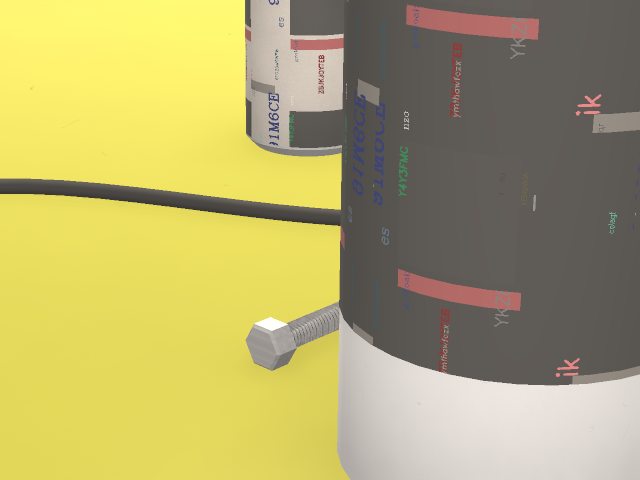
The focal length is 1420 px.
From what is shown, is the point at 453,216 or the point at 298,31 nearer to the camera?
the point at 453,216

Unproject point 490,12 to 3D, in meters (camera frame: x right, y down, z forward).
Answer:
(0.034, -0.045, 0.282)

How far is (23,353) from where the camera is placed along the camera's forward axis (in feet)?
1.356

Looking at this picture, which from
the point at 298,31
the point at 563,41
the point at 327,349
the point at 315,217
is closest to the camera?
the point at 563,41

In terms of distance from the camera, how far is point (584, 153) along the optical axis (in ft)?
0.950

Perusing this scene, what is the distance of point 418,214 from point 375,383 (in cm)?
4.6

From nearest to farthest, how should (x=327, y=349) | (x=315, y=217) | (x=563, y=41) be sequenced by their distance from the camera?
(x=563, y=41), (x=327, y=349), (x=315, y=217)

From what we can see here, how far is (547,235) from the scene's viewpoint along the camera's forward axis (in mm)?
296

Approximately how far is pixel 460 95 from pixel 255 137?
0.317 metres

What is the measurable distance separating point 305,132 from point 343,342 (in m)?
0.257

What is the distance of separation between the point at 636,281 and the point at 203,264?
0.207 m

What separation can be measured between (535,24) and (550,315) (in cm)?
6.3

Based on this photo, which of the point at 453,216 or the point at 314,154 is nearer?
the point at 453,216

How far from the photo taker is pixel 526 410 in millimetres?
310

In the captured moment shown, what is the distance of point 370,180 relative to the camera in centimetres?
31.4

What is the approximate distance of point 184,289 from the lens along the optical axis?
18.11 inches

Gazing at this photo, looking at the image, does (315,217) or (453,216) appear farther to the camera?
(315,217)

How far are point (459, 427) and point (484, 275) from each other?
1.47 inches

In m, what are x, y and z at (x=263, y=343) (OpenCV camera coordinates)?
(-0.016, 0.029, 0.402)

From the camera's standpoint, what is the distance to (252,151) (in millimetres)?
603

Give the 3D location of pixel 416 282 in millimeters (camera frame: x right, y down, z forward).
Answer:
(21, 9, 310)

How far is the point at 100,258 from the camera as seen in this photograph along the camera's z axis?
1.591 feet

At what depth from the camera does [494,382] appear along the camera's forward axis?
30.9 centimetres
